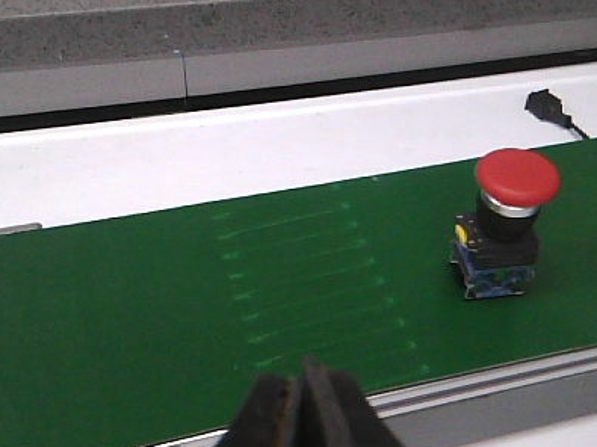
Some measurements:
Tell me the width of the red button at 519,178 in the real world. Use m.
0.037
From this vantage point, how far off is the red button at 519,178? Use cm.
34.0
